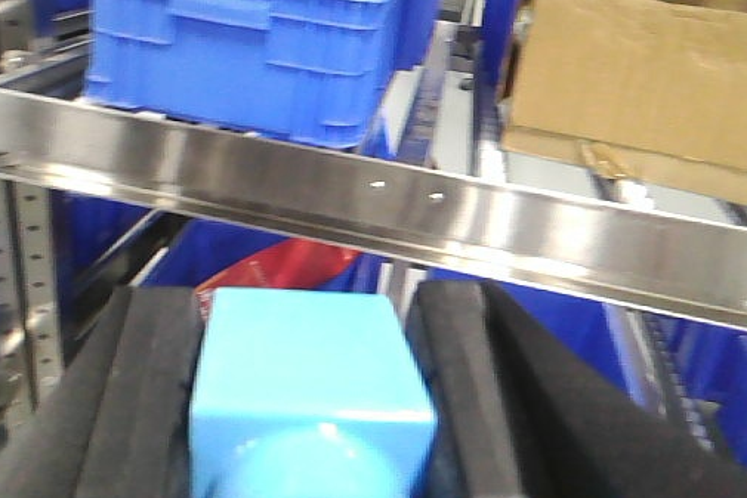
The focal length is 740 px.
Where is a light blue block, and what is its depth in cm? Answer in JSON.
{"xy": [312, 418], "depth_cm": 8.4}
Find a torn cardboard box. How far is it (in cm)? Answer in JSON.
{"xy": [638, 79], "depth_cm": 79.5}
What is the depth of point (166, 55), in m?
0.804
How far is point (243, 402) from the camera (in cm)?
8.5
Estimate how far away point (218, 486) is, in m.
0.083
